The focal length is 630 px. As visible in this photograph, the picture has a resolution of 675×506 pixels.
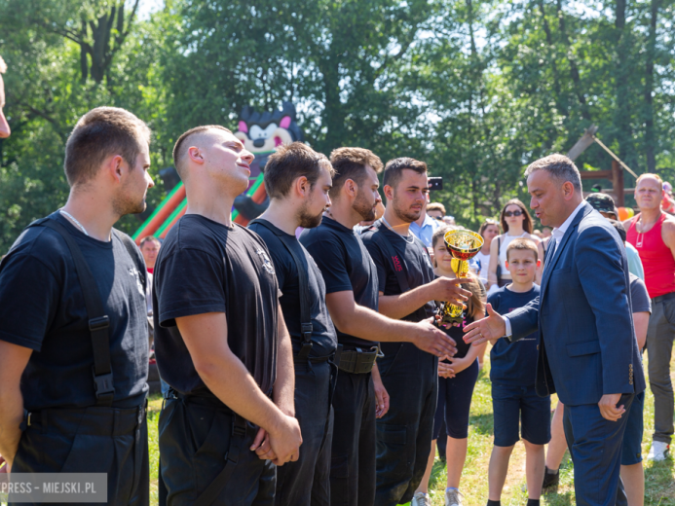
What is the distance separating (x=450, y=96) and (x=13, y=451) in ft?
83.1

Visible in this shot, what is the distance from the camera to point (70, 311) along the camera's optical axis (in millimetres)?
2244

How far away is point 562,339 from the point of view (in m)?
3.54

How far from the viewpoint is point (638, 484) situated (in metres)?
4.29

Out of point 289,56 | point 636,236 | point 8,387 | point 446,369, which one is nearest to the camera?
point 8,387

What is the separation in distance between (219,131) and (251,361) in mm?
1007

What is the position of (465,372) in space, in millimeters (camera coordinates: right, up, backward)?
(1028, -961, -5034)

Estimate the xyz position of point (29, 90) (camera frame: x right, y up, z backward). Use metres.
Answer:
(-13.40, 7.06, -27.71)

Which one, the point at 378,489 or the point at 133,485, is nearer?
the point at 133,485

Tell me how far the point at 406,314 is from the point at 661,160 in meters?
30.7

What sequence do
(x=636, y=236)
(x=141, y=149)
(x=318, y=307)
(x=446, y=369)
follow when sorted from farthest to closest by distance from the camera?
(x=636, y=236), (x=446, y=369), (x=318, y=307), (x=141, y=149)

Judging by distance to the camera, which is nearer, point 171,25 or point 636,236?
point 636,236

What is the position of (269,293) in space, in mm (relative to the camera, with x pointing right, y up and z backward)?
(-290, -172, -2684)

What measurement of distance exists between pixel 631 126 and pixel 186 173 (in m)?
27.0

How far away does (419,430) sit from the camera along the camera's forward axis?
13.9ft

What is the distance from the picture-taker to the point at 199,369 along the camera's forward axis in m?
2.35

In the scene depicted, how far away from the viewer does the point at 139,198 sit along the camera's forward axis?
2.58 metres

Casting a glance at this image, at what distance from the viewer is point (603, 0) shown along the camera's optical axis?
27.4 meters

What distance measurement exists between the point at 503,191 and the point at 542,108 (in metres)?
3.89

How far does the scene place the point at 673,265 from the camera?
630 centimetres

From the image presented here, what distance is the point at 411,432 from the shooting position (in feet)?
13.4

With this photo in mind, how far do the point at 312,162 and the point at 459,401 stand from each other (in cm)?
256

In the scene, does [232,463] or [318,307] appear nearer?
[232,463]
